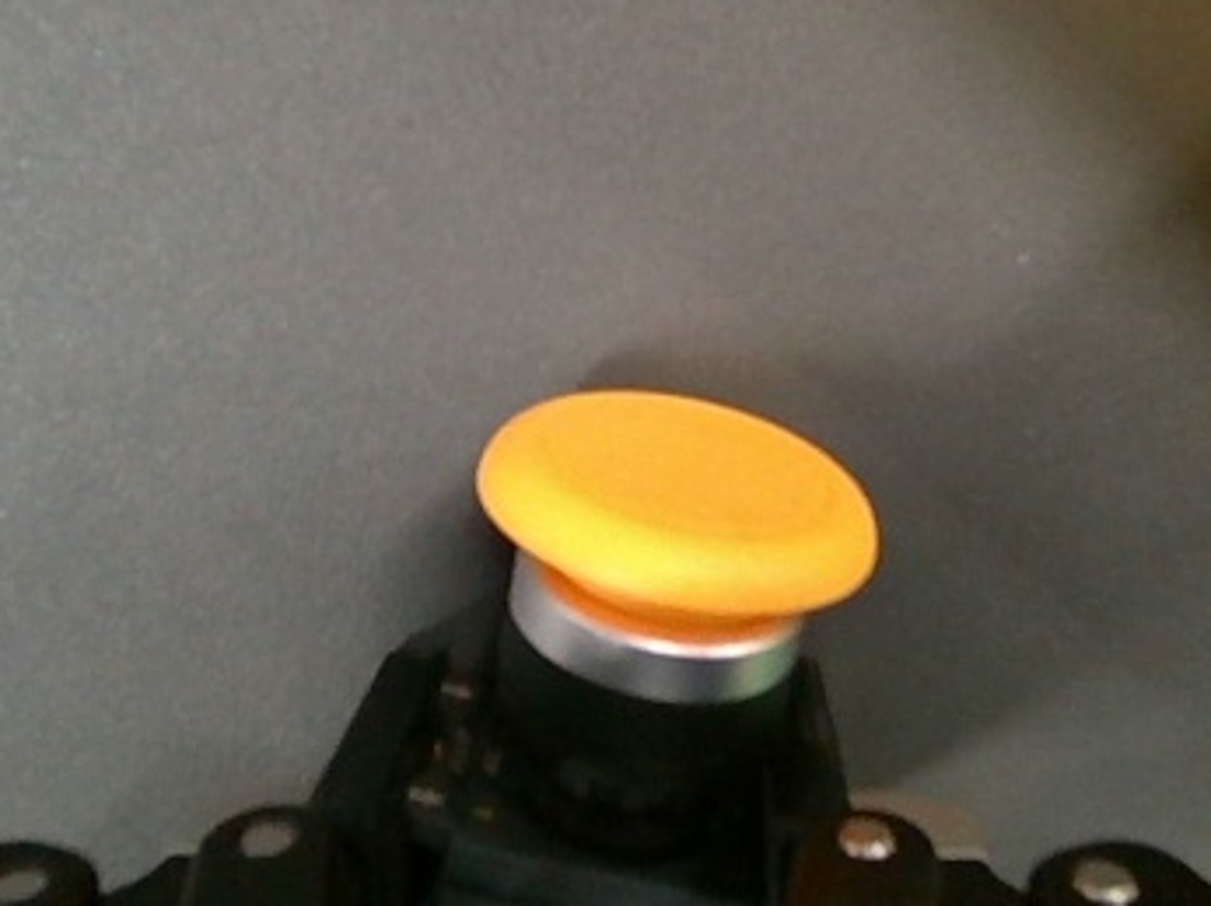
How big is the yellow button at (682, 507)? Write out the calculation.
Physical size ~ 3.8 cm
Edge pixels: (488, 507), (869, 507)
Size in pixels = 869 - 488 = 381 px
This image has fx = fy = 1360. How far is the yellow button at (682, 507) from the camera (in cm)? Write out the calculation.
Distance = focal length * physical size / size in pixels = 1360 * 3.8 / 381 = 13.6 cm
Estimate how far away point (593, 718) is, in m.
0.126
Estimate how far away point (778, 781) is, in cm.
13.0
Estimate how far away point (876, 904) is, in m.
0.107
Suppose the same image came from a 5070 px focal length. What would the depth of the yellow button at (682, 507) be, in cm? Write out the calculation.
Distance = focal length * physical size / size in pixels = 5070 * 3.8 / 381 = 50.6 cm
